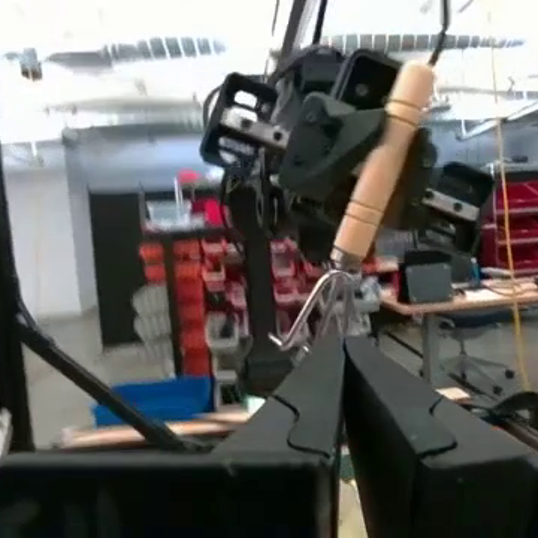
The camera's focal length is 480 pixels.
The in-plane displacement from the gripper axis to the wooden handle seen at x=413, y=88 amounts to 4.4 cm right and 5.7 cm up.
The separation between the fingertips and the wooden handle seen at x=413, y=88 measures 15.2 cm.
